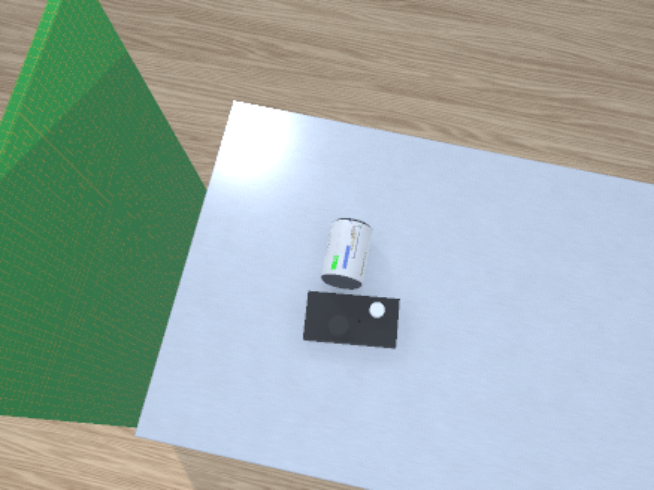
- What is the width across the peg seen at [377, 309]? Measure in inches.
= 1.0
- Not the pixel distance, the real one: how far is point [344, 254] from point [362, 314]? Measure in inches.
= 4.3
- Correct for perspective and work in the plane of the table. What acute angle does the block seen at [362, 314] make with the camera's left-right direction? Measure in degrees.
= 6
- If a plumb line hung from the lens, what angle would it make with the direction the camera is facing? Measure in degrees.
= 19
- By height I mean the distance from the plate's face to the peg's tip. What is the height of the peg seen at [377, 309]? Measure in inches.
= 0.5
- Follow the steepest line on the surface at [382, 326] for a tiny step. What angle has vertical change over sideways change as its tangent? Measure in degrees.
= 1
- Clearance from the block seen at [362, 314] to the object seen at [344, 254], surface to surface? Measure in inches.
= 0.5
